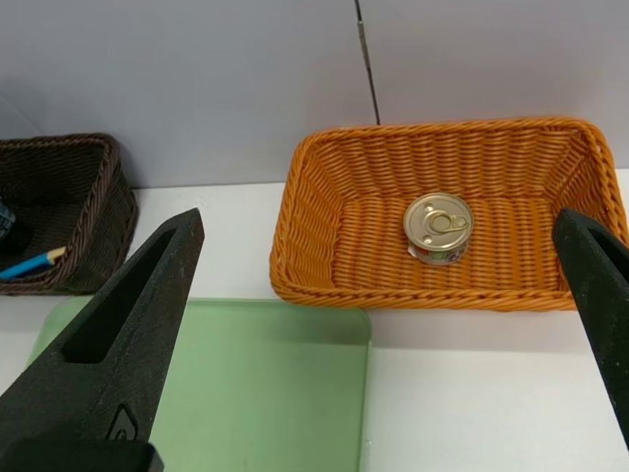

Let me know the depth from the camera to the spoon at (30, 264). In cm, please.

58.3 cm

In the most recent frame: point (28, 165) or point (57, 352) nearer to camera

point (57, 352)

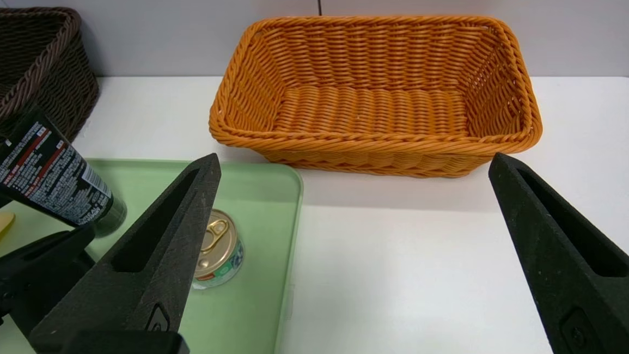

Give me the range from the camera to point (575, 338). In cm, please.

7.4 cm

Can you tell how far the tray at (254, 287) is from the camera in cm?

32.1 cm

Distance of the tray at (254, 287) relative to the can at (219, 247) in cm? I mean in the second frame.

4.8 cm

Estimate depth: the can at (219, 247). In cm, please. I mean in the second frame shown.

30.9 cm

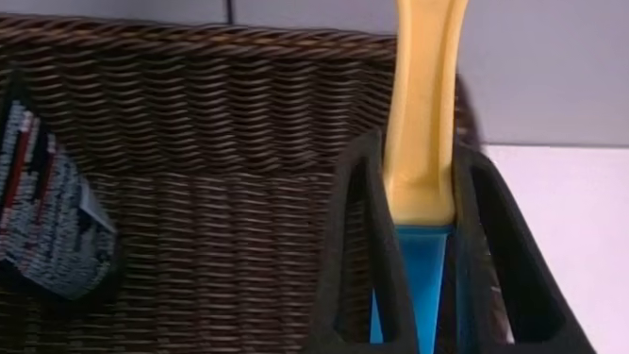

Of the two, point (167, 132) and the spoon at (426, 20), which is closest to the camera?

the spoon at (426, 20)

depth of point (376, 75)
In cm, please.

30.8 cm

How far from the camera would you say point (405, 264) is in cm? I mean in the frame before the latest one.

32.0 cm

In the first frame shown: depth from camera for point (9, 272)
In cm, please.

58.0 cm

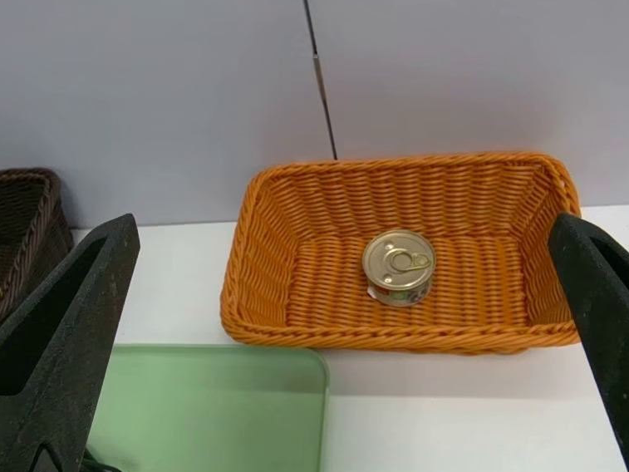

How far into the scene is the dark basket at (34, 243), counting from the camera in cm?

51.9 cm

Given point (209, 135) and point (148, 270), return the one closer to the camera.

point (209, 135)

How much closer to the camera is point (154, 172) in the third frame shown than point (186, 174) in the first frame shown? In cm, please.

23.2 cm

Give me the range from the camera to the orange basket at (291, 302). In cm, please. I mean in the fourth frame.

53.5 cm

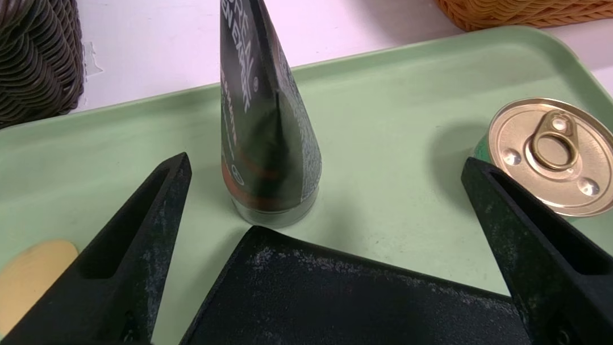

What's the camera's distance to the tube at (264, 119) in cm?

9.1 cm

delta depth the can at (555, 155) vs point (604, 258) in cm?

10.4 cm

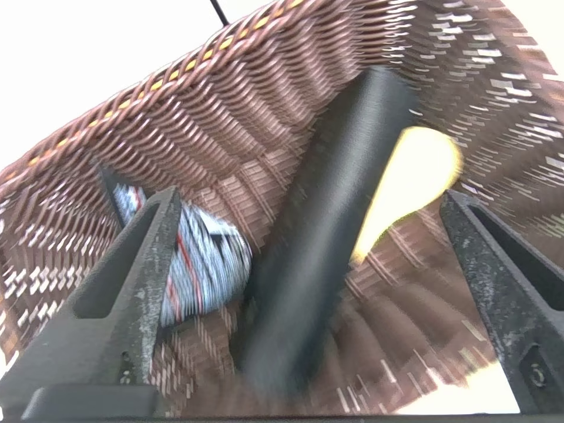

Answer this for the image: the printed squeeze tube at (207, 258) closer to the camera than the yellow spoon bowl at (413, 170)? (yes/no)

yes

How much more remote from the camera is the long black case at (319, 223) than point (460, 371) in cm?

4.6 cm

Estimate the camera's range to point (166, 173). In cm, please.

25.8 cm

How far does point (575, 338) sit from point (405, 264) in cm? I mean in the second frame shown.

25.2 cm

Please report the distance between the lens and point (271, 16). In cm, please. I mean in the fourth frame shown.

42.6 cm

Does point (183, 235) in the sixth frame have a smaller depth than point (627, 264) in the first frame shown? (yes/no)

no

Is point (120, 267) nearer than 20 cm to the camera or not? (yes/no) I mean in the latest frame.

yes

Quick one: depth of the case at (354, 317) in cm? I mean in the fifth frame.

14.1 cm

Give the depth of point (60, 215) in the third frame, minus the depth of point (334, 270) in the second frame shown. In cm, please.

-6.4 cm

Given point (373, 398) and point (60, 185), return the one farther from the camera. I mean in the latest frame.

point (60, 185)

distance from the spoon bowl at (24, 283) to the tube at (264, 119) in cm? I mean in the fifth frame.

16.1 cm

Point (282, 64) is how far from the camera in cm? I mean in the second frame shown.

44.5 cm

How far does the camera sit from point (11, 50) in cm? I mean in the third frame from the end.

46.9 cm

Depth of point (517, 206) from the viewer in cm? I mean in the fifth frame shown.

9.6 cm

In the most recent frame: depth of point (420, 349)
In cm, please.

17.1 cm

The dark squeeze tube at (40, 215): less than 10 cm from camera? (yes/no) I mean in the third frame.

no

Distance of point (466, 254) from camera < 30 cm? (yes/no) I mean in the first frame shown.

no

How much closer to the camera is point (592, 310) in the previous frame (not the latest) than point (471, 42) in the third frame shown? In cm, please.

24.3 cm

